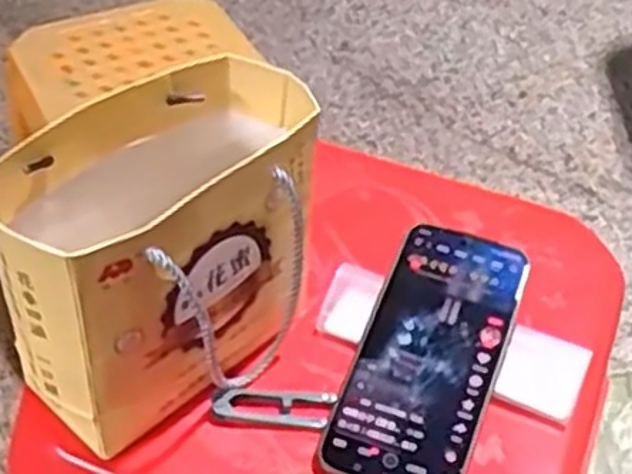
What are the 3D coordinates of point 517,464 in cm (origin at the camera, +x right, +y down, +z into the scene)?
(10.7, 12.1, 49.9)

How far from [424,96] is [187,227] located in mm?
1100

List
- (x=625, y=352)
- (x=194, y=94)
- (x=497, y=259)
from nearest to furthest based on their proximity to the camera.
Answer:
(x=194, y=94), (x=497, y=259), (x=625, y=352)

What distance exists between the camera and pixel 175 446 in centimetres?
49.2

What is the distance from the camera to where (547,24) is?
1614 mm

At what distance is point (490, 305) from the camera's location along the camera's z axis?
52.2 cm

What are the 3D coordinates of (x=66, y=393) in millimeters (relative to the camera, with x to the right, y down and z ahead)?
(-120, 75, 455)

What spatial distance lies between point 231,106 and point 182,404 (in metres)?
0.161

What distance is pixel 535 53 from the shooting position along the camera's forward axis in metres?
1.561

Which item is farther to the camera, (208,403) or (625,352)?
(625,352)

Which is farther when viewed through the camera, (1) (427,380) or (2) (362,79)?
(2) (362,79)

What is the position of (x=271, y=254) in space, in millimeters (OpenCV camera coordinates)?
(-23, 9, 486)

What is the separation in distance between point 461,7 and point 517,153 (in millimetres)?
363

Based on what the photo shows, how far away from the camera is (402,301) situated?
0.532m

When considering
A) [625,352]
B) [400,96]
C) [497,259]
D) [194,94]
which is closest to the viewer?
[194,94]

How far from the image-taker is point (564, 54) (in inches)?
61.45

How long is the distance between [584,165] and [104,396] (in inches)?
42.06

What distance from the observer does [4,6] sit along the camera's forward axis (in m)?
1.573

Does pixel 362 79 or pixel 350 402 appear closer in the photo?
pixel 350 402

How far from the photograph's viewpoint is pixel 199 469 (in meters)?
0.485

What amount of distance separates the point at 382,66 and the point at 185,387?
109.8cm

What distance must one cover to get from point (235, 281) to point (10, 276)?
4.30 inches

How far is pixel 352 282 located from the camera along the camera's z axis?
0.559 metres
